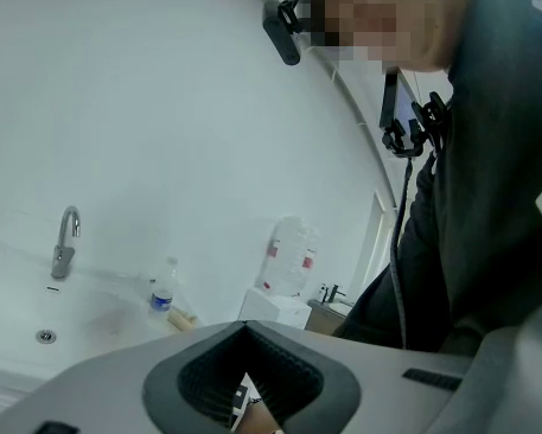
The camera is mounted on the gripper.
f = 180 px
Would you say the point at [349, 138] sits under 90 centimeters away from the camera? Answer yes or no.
No.

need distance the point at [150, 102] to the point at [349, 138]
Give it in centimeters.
179.0 centimeters.

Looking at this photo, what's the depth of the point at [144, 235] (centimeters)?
60.0 centimeters.

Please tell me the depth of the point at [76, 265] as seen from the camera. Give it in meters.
0.408 meters.

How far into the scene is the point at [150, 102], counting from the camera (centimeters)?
55.5 centimeters.

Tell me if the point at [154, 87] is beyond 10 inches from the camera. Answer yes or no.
Yes.

